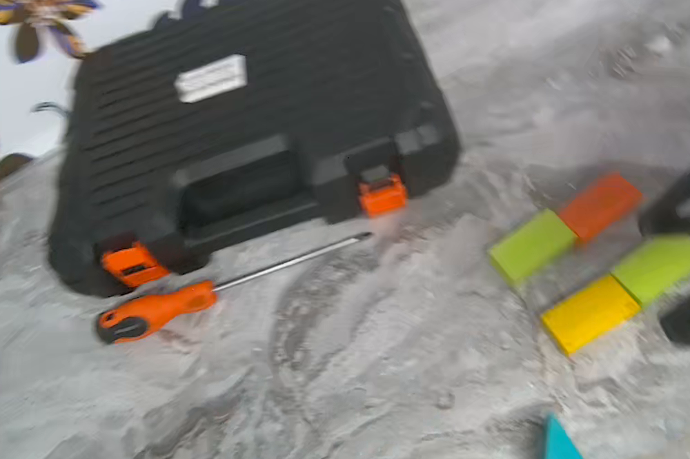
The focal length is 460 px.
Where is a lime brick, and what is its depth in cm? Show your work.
Pixel: (533, 245)
Opposite edges: (499, 272), (564, 224)
Size in the image = √((564 - 499)² + (272 - 224)²) = 81 px
Physical size ≈ 6.4 cm
Depth = focal length · physical size / size in the image = 460 · 6.4 / 81 = 36.3 cm
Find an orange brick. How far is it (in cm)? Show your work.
Pixel: (599, 207)
Opposite edges: (569, 228), (630, 183)
Size in the image = √((630 - 569)² + (228 - 183)²) = 76 px
Physical size ≈ 6.0 cm
Depth = focal length · physical size / size in the image = 460 · 6.0 / 76 = 36.3 cm
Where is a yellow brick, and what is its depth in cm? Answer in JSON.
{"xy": [589, 313], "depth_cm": 33.4}
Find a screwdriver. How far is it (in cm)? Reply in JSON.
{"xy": [159, 311], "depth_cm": 41.1}
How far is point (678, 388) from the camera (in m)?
0.310
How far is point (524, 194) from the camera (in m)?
0.406
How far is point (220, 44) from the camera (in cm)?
48.4
